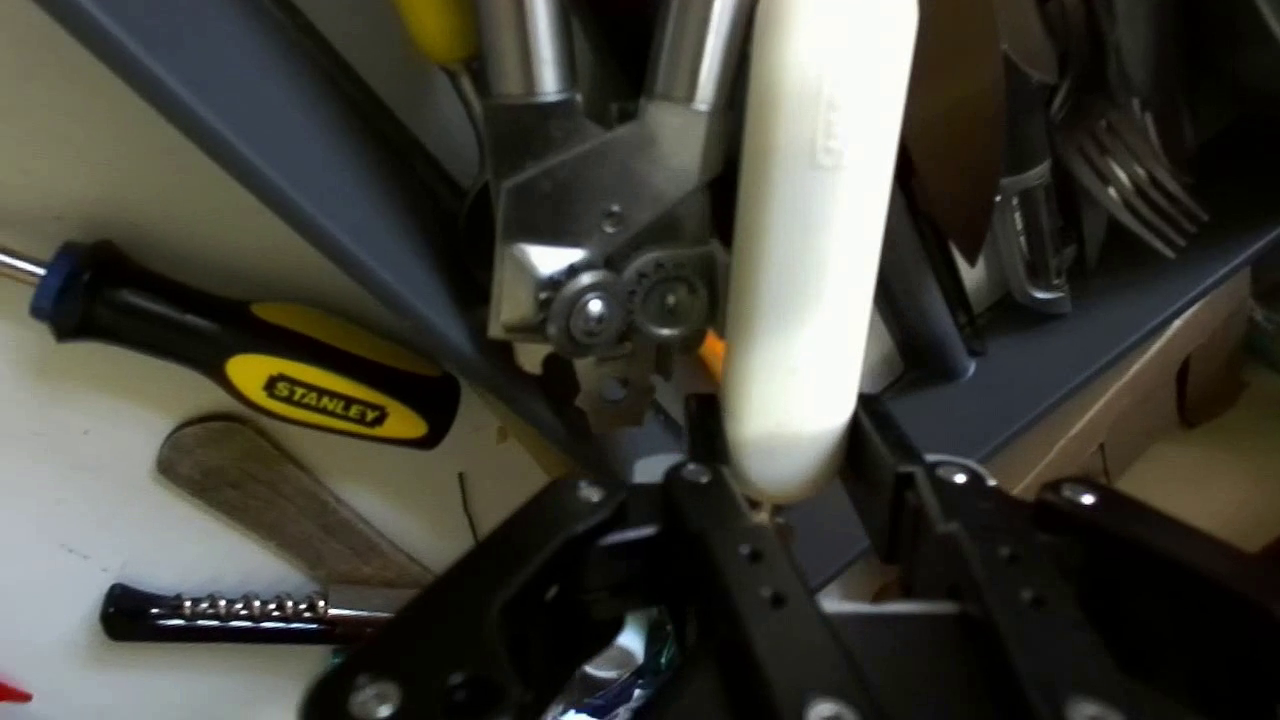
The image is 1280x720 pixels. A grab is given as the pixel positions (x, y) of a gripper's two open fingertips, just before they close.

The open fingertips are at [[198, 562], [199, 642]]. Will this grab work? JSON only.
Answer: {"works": true}

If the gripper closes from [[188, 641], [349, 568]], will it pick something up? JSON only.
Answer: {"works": false, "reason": "slips"}

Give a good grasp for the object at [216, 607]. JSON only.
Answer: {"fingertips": [[257, 546], [281, 656]]}

